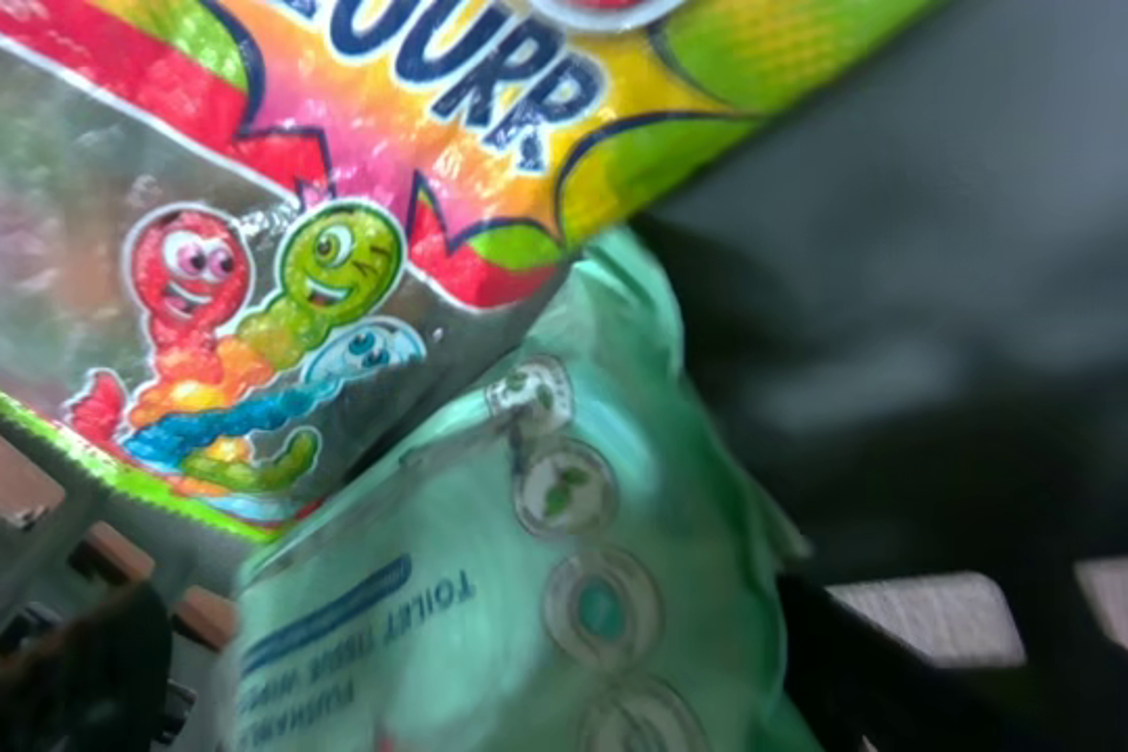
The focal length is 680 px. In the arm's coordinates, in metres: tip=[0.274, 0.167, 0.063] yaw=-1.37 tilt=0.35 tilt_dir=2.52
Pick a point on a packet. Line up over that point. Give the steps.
Packet: pixel (226, 212)
Going straight down, the gripper lands at: (462, 617)
Offset right in the image: about -0.037 m
Offset up in the image: about 0.047 m
Image right, in the arm's axes = (cos(yaw), sin(yaw)) = (cos(-1.37), sin(-1.37)) = (0.199, -0.980)
Image up, in the arm's axes = (-sin(yaw), cos(yaw)) = (0.980, 0.199)
Move = offset right * image right + offset up * image up = -0.037 * (0.199, -0.980) + 0.047 * (0.980, 0.199) = (0.039, 0.046) m
Target = tip + move = (0.274, 0.167) + (0.039, 0.046) = (0.313, 0.213) m
Length of the move = sqrt(0.039^2 + 0.046^2) = 0.060 m
Already lined up (within 0.02 m)? 0.060 >= 0.02, so no
